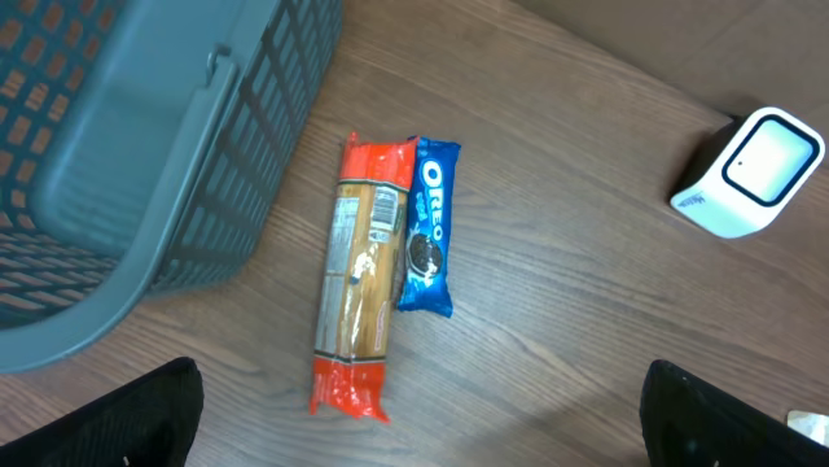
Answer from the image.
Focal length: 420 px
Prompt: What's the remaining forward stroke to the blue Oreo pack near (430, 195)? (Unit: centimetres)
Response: Around 35.3 cm to go.

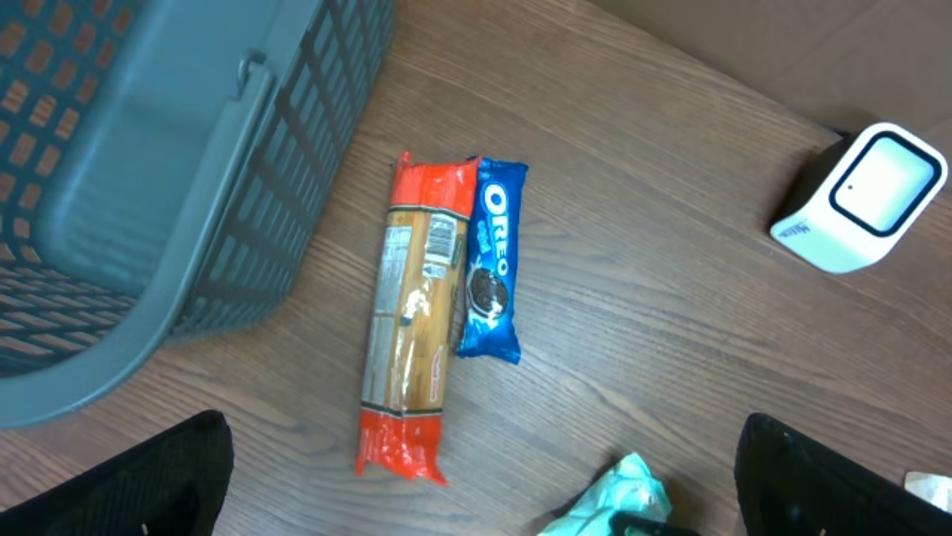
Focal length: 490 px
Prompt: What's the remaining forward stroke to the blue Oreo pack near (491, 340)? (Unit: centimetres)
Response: Around 29.7 cm to go.

